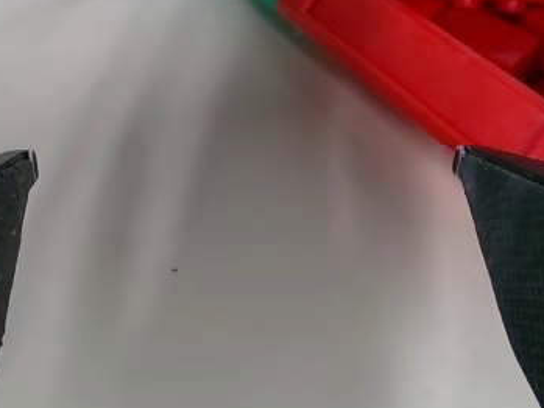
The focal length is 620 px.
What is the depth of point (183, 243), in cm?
20.1
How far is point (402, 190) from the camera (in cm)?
20.7
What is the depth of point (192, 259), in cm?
19.7
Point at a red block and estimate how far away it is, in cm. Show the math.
Pixel: (499, 41)
Endpoints: (446, 12), (533, 60)
Span in pixels = √((533 - 446)² + (60 - 12)²) = 99 px
Actual span ≈ 3.3 cm
Distance = focal length · actual span / span in pixels = 620 · 3.3 / 99 = 20.7 cm
